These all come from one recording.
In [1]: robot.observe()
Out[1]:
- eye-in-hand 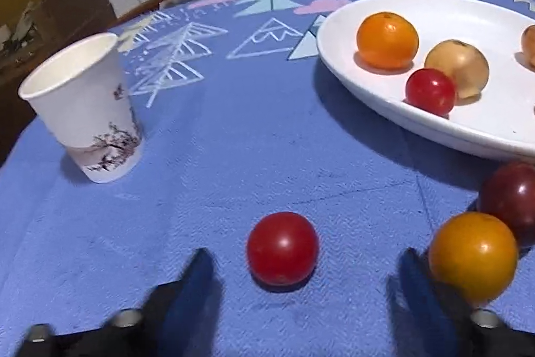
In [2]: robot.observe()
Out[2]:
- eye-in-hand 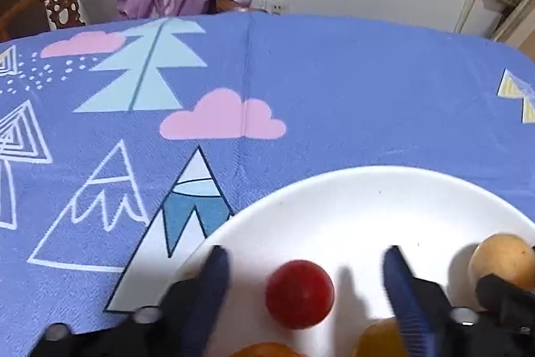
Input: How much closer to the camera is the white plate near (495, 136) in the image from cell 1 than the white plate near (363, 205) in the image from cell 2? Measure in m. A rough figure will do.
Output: 0.03 m.
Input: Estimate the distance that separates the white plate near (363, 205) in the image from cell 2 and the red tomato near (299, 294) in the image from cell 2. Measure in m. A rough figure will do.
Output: 0.06 m.
